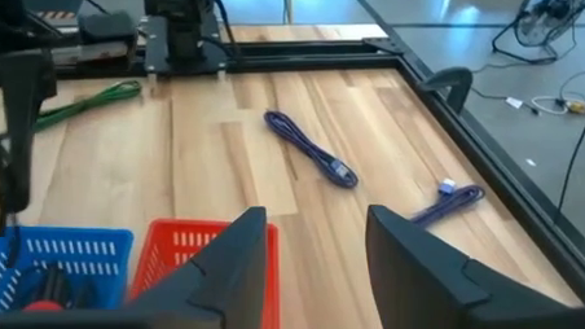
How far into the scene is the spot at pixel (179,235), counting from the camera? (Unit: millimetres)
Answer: 377 mm
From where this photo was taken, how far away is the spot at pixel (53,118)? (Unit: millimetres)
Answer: 535 mm
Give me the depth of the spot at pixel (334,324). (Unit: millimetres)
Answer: 378 mm
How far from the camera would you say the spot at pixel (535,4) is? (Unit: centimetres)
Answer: 273.0 cm
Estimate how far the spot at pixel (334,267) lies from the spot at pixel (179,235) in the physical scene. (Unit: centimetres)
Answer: 15.6 cm
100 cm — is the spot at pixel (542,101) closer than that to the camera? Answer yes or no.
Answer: no
